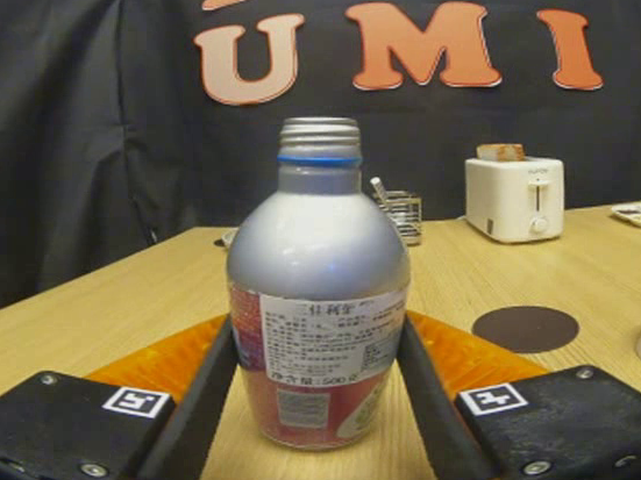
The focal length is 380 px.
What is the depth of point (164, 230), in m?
1.088
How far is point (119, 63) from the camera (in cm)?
106.0
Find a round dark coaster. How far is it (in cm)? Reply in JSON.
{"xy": [552, 331], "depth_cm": 24.8}
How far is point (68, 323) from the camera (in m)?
0.330
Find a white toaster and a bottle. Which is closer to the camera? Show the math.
White toaster: pixel (514, 190), depth ≈ 51.2 cm
Bottle: pixel (319, 253), depth ≈ 10.7 cm
Comparison: 10.7 < 51.2
Closer: bottle
